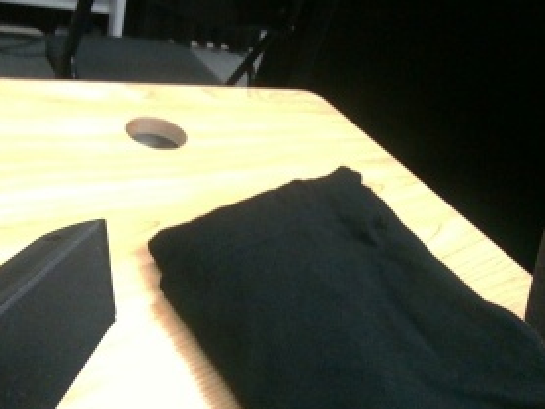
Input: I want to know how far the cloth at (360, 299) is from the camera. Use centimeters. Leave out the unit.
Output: 23.0
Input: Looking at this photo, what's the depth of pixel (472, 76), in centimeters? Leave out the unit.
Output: 104.6
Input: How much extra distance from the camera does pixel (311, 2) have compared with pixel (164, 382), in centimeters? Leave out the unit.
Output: 110.9
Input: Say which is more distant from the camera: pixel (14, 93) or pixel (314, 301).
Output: pixel (14, 93)
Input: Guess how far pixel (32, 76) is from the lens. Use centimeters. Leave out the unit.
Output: 156.3
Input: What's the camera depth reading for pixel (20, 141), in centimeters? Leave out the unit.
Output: 28.9
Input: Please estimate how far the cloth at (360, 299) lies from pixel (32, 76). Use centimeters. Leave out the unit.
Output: 171.0
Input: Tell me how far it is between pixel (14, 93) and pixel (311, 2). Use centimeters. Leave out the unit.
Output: 115.6
